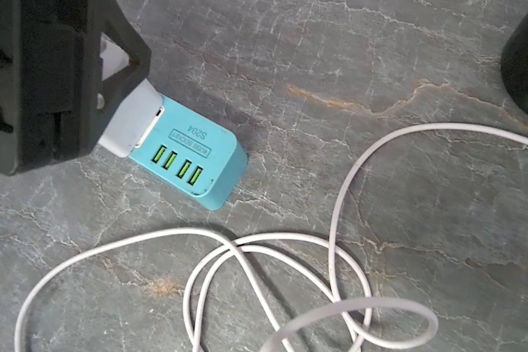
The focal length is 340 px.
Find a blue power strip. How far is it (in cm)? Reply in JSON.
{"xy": [191, 152], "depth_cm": 22.2}
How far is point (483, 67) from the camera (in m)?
0.246
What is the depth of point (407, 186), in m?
0.229
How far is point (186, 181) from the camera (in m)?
0.217
